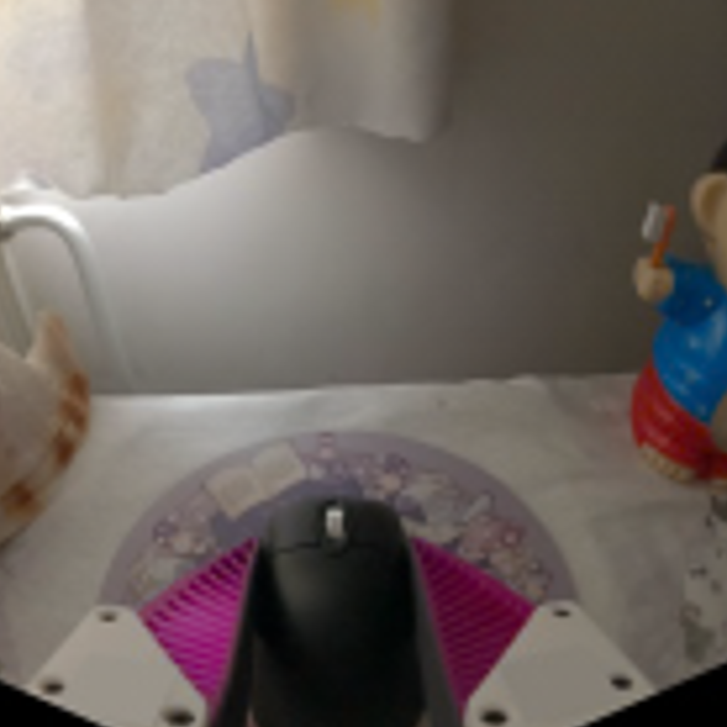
Input: From where the camera sits, does pixel (392, 229) lie nearer than pixel (624, 608)? Write 1 for yes and 0 for no.
Output: 0
Input: From where the camera sits, does pixel (724, 408) lie nearer than pixel (271, 60)? Write 1 for yes and 0 for no.
Output: 1
Input: What's the range from the camera to pixel (587, 287)?
Output: 54.8 cm
Input: How far away does pixel (371, 250) sit from the point where this was shot?
Output: 50.8 cm
Input: Could you tell me how far apart pixel (392, 229) and pixel (624, 608) really are?
Output: 42.7 cm
Input: I'd like the distance from the camera to pixel (239, 255).
Output: 50.2 cm
Input: What's the as-the-crow-flies distance from pixel (239, 255) to pixel (587, 287)?
Output: 43.7 cm
